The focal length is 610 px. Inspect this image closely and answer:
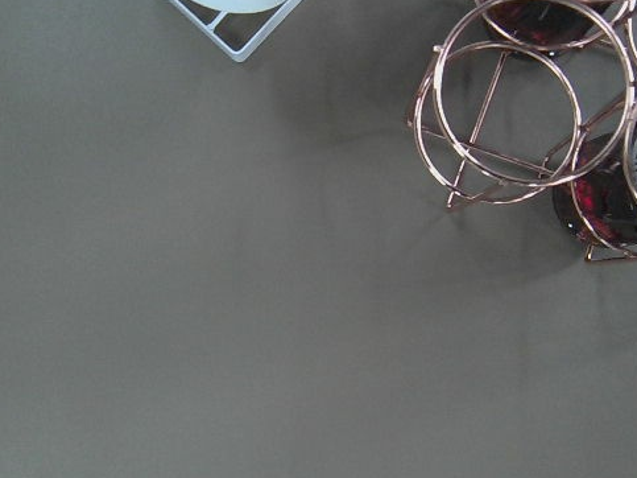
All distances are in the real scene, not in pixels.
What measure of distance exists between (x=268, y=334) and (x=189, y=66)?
0.591 feet

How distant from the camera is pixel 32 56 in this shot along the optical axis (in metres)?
0.401

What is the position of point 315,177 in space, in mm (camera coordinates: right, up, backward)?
(-2, 39, -390)

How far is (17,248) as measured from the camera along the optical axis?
390 mm

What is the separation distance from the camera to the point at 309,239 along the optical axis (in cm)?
38.7

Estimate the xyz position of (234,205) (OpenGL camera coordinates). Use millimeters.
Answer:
(-54, 21, -390)

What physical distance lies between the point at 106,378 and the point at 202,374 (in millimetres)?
61

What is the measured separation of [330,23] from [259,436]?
0.266 metres

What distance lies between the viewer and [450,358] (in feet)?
1.240

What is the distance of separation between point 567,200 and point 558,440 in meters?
0.144

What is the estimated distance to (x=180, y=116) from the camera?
0.396m

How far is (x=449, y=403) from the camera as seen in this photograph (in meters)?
0.375

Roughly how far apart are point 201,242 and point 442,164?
0.160 metres

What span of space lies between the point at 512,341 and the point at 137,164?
26.0cm

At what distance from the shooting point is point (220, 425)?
0.377m

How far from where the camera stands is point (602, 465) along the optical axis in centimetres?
37.0

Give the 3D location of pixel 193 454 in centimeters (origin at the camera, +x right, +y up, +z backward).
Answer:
(-7.8, -13.4, -37.6)

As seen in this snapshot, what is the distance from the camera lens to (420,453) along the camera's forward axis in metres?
0.373
